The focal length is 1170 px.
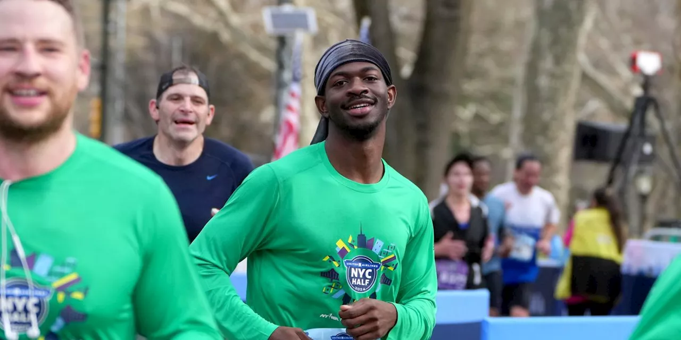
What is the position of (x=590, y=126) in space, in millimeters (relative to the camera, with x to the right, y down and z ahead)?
(3202, -555, 14945)

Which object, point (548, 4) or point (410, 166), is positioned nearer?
point (410, 166)

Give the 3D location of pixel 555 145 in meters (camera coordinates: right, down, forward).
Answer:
(3.90, -0.44, 21.20)

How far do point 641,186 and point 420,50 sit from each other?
10.9ft

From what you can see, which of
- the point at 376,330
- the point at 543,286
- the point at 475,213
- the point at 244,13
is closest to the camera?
the point at 376,330

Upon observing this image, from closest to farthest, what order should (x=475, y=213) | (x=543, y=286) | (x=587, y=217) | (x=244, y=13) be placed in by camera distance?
(x=475, y=213) < (x=587, y=217) < (x=543, y=286) < (x=244, y=13)

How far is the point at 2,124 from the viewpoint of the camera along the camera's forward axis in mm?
2494

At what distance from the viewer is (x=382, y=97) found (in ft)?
13.4

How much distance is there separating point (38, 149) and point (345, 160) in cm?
170

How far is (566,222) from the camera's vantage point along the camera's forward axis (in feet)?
85.7

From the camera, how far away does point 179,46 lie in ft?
120

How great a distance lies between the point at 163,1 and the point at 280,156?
24940 millimetres

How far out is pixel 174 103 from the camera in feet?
20.8

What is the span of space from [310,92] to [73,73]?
2678cm

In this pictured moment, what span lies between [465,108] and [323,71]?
3548 cm

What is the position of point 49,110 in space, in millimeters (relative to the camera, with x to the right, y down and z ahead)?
(-618, -126, 2482)

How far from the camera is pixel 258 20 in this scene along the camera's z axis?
114 feet

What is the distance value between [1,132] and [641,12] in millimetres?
35864

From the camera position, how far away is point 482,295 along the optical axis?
6688mm

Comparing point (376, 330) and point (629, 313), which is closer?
point (376, 330)

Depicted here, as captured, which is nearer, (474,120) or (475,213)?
(475,213)

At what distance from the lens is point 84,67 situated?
8.59ft

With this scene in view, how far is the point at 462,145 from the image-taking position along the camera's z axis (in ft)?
128
